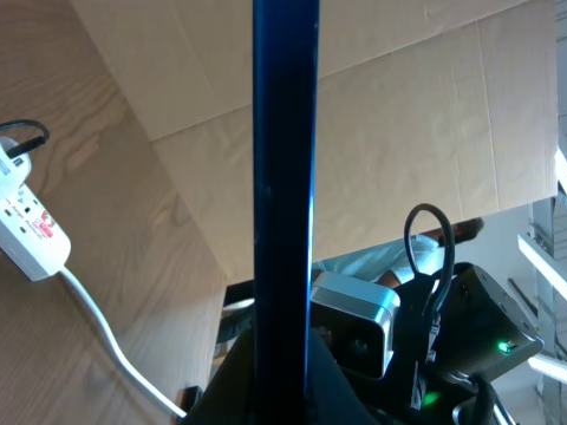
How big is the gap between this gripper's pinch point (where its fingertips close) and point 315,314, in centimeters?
9.4

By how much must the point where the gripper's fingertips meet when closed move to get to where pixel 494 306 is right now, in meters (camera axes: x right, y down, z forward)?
(0.128, 0.023, 0.134)

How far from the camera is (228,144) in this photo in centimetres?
79.8

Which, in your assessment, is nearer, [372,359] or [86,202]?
[372,359]

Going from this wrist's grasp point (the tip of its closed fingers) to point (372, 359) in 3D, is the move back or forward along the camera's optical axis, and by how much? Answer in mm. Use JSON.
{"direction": "forward", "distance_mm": 93}

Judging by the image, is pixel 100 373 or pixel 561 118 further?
pixel 561 118

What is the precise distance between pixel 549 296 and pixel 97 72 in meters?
4.287

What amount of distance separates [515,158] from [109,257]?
0.783 m

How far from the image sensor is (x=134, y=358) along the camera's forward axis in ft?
1.769

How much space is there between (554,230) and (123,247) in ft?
12.568

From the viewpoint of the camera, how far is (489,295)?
0.233 metres

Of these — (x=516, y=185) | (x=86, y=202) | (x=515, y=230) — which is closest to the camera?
(x=86, y=202)

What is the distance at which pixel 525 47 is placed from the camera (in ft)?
2.195

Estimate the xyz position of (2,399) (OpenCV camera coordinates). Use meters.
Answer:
(-0.258, 0.172, 0.348)

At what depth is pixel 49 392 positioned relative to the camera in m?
0.394

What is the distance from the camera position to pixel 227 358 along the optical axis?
0.247 ft

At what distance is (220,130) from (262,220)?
754 millimetres

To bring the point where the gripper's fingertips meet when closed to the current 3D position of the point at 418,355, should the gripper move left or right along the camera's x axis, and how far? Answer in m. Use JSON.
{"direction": "right", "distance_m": 0.085}

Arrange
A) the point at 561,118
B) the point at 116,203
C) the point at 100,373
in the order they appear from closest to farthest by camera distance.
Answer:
the point at 100,373, the point at 116,203, the point at 561,118

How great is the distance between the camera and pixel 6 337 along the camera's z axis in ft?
1.213

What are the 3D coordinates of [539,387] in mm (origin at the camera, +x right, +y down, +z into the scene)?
(2789, 1916, 4147)

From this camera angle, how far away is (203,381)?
2.320 feet

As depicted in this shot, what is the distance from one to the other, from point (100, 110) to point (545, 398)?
5263 mm

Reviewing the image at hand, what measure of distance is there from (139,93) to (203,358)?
530 millimetres

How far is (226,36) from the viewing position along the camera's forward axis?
691 mm

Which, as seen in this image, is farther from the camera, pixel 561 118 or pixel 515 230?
pixel 515 230

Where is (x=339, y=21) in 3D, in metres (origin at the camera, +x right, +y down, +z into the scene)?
(0.097, -0.331, 0.664)
